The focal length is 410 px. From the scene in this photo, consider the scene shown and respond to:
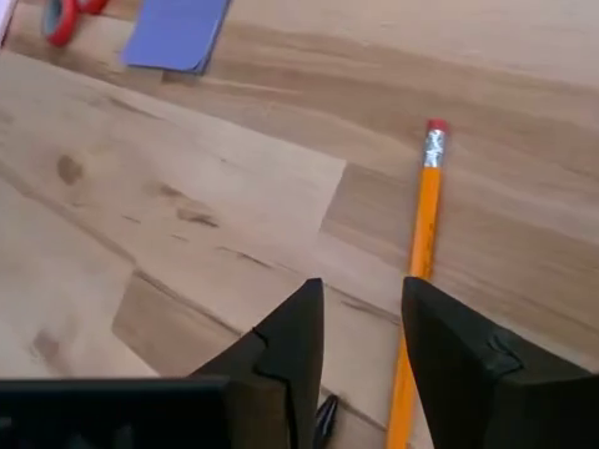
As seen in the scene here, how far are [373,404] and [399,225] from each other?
68mm

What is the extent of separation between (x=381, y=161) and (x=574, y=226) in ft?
0.240

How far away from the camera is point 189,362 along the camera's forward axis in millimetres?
201

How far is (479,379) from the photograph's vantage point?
0.204 ft

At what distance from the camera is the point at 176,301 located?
0.212 meters

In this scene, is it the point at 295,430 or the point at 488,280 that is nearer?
the point at 295,430

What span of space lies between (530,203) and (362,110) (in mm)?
78

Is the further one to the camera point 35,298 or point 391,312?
point 35,298

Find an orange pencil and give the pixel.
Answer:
(417,270)

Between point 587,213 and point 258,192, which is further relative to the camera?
point 258,192

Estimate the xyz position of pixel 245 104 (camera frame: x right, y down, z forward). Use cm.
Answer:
(-2.8, -6.2, 21.1)

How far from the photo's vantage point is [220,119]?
21.9 centimetres

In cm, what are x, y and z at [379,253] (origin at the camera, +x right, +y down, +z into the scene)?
(3.2, 1.2, 15.7)

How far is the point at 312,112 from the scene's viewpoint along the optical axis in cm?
18.7

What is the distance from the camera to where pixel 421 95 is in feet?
0.524

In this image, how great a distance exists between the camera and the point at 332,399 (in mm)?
156

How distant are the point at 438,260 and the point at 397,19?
10.6 cm

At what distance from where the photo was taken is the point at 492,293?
0.133 metres
